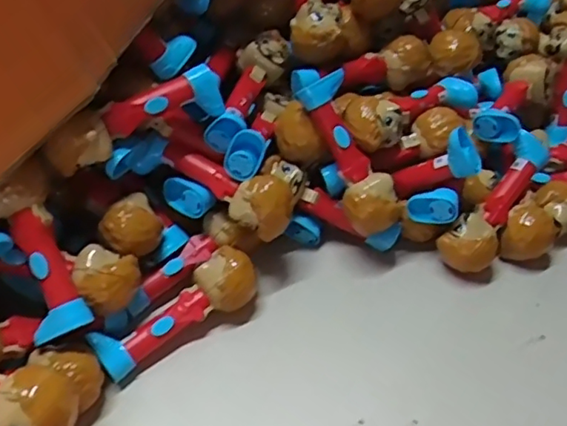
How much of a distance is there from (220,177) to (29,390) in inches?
7.48

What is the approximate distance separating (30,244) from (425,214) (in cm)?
28.5

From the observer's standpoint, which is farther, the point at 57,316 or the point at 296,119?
the point at 296,119

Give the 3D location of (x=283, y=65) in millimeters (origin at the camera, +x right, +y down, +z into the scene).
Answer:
(0, -122, 489)

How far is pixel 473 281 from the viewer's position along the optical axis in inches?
18.88

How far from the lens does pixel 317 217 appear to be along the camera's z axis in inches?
18.87

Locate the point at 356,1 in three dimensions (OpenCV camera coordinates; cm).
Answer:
(6.0, -17.3, 48.0)

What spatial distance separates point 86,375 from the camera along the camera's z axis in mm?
372

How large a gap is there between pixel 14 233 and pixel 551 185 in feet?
1.381

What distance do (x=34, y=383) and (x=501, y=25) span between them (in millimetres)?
519

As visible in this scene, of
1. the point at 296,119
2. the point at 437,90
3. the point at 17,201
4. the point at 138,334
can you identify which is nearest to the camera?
the point at 17,201

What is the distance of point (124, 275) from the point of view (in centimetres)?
39.4

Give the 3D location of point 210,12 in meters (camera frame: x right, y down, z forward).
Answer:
(-0.059, -0.161, 0.475)

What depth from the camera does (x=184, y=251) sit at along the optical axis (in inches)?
17.76

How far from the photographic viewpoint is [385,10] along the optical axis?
48.6 cm

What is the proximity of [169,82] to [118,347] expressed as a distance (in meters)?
0.185

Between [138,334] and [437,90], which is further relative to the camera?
[437,90]

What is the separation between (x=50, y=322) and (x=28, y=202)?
75 mm

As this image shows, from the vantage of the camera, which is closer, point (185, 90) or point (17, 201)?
point (17, 201)

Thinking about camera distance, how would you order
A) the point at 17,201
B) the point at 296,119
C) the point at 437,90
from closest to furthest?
the point at 17,201, the point at 296,119, the point at 437,90

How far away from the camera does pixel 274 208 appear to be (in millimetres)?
419

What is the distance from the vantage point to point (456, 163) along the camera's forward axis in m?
0.441

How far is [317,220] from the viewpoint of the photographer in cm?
48.0
